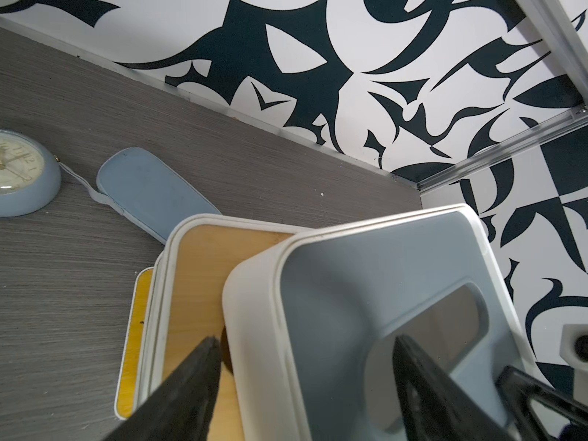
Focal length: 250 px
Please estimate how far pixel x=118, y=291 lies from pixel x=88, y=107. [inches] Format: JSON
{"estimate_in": 10.0}
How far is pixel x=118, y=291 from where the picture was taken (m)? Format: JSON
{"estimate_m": 0.331}
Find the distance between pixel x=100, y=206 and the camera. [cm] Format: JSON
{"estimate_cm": 34.4}
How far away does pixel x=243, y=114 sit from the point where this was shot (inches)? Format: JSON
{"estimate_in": 20.4}
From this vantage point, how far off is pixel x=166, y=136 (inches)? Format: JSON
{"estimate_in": 16.3}
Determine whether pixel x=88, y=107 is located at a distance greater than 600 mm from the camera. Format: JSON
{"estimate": false}
